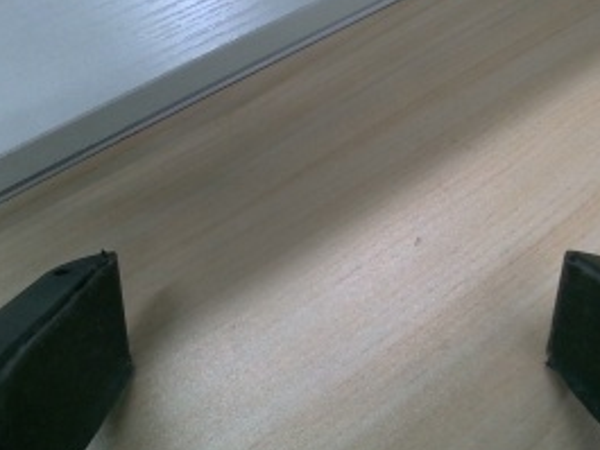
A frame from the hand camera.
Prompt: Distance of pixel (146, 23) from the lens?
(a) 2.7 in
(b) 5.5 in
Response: (b)

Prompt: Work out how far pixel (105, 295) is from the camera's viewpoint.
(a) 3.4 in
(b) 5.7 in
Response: (a)

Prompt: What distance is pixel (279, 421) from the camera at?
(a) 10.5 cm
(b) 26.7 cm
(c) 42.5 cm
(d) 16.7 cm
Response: (a)

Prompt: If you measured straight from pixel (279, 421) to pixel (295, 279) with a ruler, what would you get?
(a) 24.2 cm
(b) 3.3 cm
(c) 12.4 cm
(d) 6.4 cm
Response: (b)

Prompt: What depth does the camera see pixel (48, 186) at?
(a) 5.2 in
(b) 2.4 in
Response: (a)

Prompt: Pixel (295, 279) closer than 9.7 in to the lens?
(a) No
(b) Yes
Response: (b)

